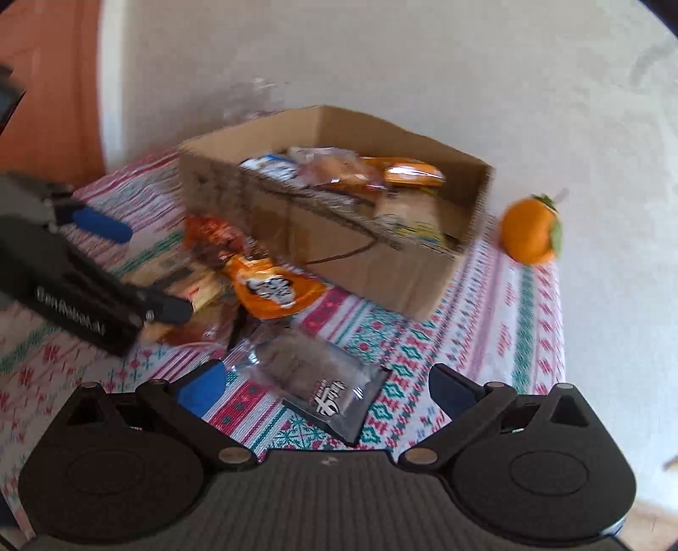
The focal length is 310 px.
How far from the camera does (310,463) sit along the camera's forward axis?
55 mm

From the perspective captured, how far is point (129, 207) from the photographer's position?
0.28 meters

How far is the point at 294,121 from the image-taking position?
0.36 m

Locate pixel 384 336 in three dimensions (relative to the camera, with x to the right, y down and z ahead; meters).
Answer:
(0.040, 0.033, 0.222)

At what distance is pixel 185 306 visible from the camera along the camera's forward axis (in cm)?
17.1

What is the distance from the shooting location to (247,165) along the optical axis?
320 mm

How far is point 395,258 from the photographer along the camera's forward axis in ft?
0.64

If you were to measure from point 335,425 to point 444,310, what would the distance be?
0.14m

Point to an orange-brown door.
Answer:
[51,84]

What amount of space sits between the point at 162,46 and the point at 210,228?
2.173 ft

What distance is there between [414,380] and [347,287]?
0.274ft

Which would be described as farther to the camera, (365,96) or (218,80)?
(218,80)

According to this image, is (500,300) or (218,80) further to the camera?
(218,80)

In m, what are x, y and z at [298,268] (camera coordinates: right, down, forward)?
(-0.024, -0.017, 0.249)

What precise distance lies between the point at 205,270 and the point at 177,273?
20 mm

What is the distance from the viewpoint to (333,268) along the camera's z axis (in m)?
0.23

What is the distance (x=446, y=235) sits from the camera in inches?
11.82

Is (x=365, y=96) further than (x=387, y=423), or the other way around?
(x=365, y=96)
